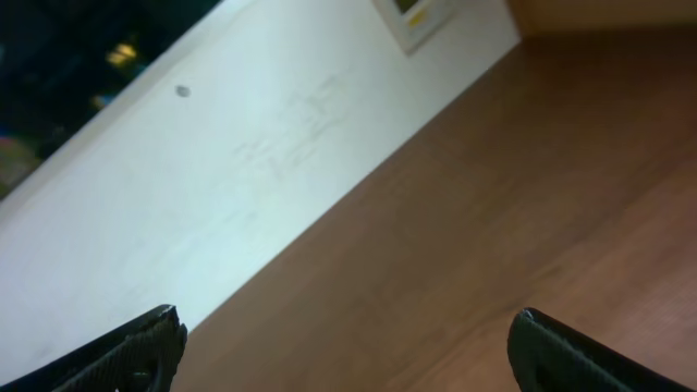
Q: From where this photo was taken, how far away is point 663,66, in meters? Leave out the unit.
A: 0.431
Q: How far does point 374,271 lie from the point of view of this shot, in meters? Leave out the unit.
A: 0.500
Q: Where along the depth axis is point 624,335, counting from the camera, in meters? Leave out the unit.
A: 0.272
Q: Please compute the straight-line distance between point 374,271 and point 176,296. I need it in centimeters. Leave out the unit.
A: 42.2
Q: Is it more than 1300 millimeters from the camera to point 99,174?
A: no
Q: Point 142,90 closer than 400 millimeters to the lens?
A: no
